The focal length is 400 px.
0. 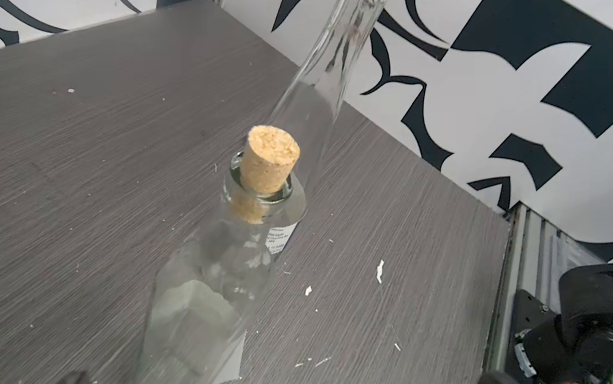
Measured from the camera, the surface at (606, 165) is 26.3 inches away.
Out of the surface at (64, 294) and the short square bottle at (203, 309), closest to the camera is the short square bottle at (203, 309).
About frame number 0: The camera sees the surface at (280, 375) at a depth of 15.3 inches.
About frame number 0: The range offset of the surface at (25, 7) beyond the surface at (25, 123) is 2.9 inches.
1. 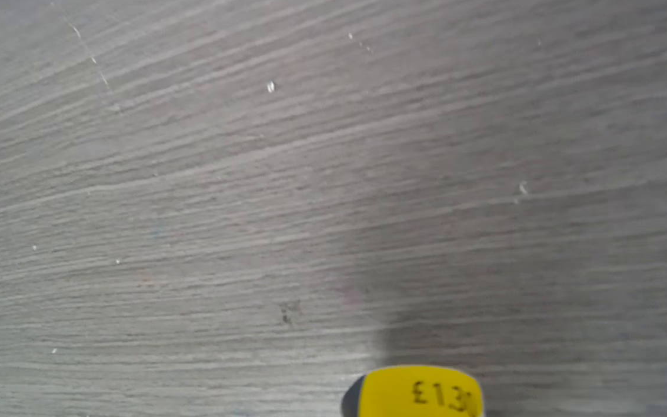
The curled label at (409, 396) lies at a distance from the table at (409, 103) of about 3.2 inches.
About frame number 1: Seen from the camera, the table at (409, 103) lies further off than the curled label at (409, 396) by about 1.1 inches.
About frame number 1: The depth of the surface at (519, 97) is 4.5 inches.
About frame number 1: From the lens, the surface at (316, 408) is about 5.3 inches away.
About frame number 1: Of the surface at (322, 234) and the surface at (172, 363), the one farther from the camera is the surface at (172, 363).
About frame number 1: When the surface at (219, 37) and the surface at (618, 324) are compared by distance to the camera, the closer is the surface at (618, 324).
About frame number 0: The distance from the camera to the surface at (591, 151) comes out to 26.3 inches.
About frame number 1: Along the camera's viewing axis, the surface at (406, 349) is 4.9 inches out.
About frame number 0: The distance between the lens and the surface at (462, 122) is 29.0 inches.
